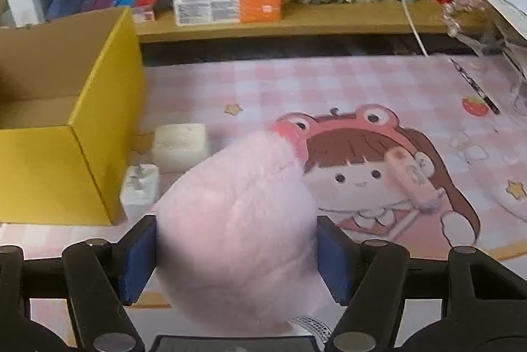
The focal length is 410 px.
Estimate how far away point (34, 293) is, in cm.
8.0
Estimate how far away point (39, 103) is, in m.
0.50
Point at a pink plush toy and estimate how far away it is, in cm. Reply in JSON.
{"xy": [236, 229], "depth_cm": 11.7}
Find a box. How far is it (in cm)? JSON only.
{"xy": [27, 112], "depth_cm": 48.7}
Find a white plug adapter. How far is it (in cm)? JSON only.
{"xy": [141, 186], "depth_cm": 31.7}
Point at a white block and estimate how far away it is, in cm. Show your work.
Position in the image: (181, 144)
Edges: (149, 149), (211, 147)
Size in the image = sqrt((211 - 149)**2 + (149 - 147)**2) = 62 px
Real size ~ 5.8 cm
Depth = focal length * real size / size in the image = 410 * 5.8 / 62 = 38.4 cm
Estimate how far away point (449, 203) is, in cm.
34.0
